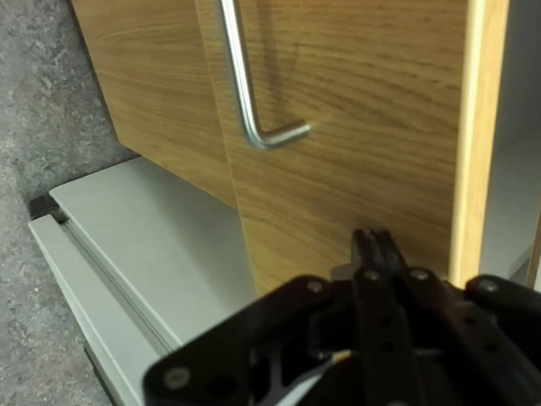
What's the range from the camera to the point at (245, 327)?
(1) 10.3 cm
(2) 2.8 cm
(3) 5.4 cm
1

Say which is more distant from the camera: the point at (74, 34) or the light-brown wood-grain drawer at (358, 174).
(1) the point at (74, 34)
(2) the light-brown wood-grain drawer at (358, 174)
1

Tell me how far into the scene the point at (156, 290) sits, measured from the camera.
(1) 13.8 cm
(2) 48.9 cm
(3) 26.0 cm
2

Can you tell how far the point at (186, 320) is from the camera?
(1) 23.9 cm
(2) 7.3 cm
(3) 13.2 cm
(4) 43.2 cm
4

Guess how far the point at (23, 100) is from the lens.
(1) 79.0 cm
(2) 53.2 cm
1

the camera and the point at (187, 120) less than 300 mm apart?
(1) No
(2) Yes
1

